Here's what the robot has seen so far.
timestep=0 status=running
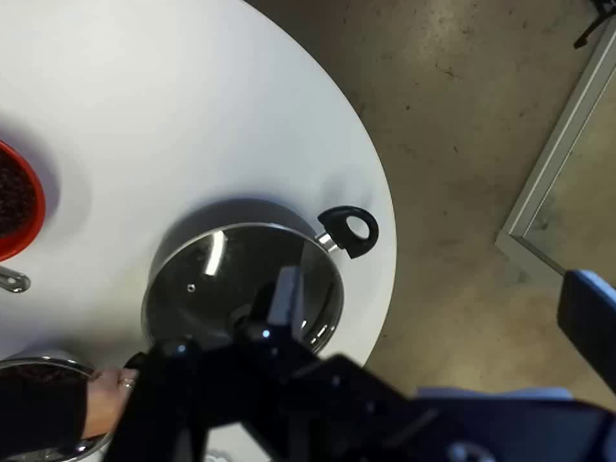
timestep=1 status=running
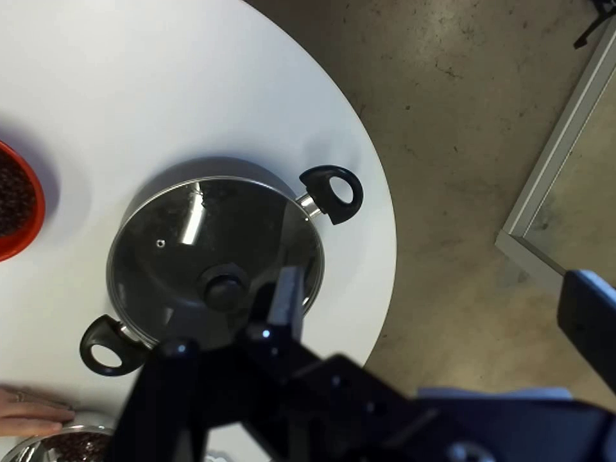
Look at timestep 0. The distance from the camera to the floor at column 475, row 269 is 1820mm.
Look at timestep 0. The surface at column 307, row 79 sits 585mm from the camera.
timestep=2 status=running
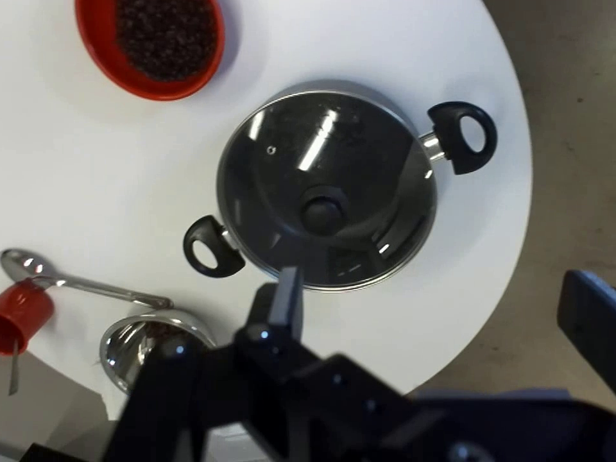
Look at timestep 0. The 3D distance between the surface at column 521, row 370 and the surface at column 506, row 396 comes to 2344mm.
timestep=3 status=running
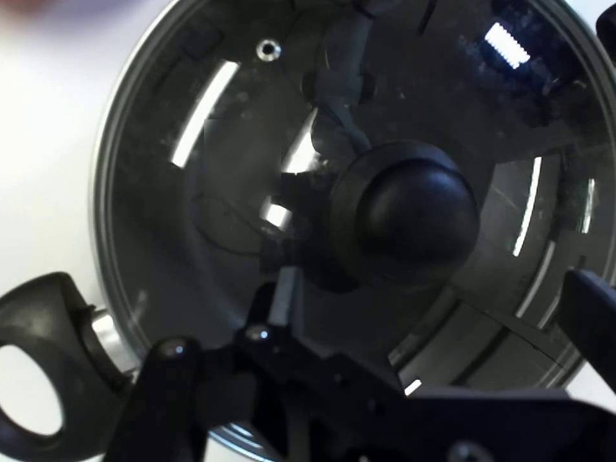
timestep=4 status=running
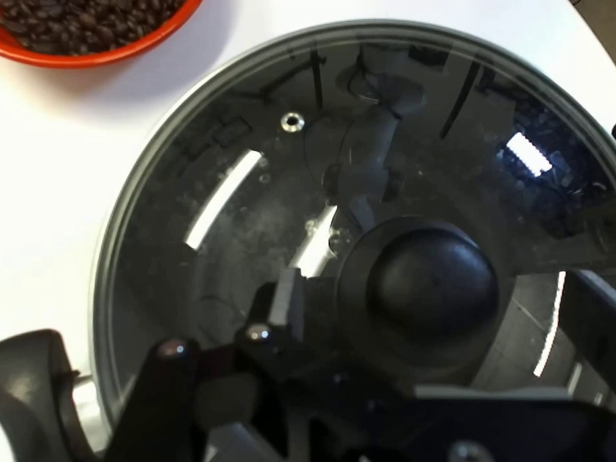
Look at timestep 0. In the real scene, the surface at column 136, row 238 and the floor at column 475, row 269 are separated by 1487mm, point to point.
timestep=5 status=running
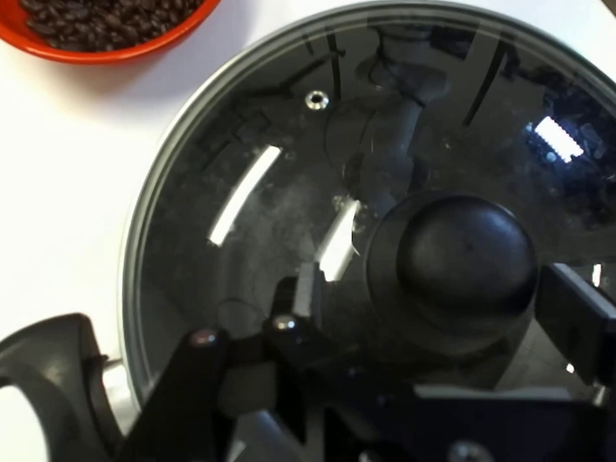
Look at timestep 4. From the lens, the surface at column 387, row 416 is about 83mm away.
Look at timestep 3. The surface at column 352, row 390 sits 90mm from the camera.
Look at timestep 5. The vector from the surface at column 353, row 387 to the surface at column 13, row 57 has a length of 344mm.
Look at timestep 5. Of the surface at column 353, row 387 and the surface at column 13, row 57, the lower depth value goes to the surface at column 353, row 387.
